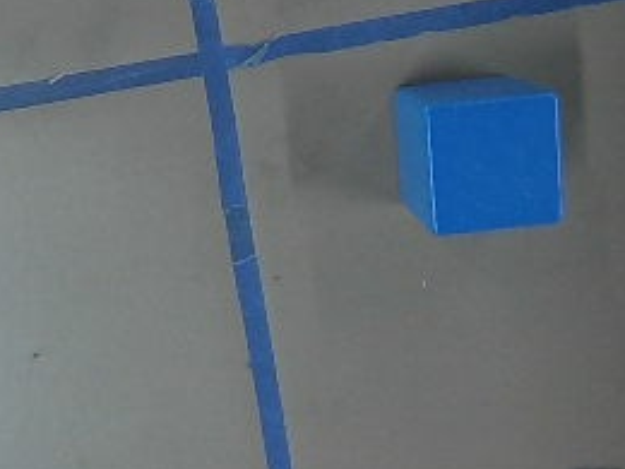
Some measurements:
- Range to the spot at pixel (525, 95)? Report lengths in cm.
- About 41.4 centimeters
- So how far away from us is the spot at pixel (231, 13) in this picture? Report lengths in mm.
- About 439 millimeters
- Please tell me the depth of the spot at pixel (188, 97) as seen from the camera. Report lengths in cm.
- About 44.6 centimeters
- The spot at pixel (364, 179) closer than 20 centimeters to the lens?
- No
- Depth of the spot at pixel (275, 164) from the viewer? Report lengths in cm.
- About 45.8 centimeters
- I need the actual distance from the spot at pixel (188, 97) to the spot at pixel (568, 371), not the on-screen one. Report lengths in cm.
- About 19.8 centimeters
